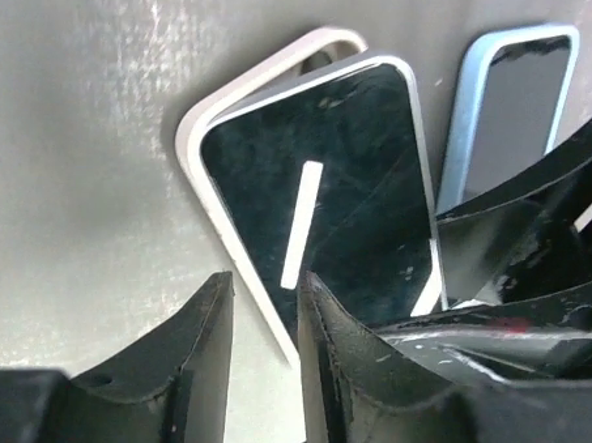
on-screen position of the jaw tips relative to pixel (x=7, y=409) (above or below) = Above
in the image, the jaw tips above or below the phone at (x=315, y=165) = Below
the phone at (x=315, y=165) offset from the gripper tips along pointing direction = 4.3cm
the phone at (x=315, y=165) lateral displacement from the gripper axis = Right: 1.7cm
